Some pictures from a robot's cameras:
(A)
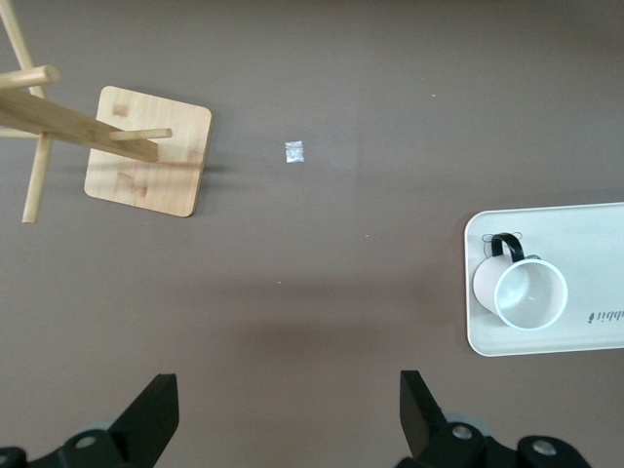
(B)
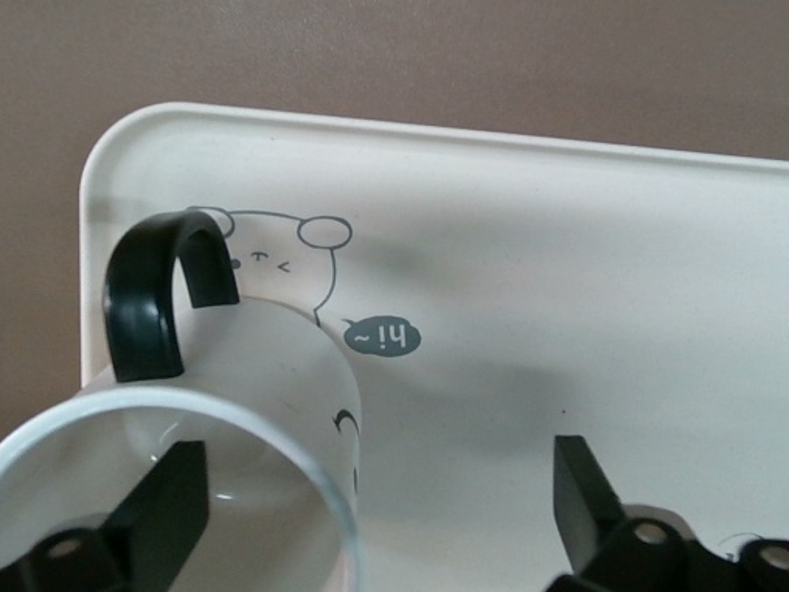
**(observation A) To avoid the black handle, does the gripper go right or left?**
Left.

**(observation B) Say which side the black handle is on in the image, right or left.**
Left.

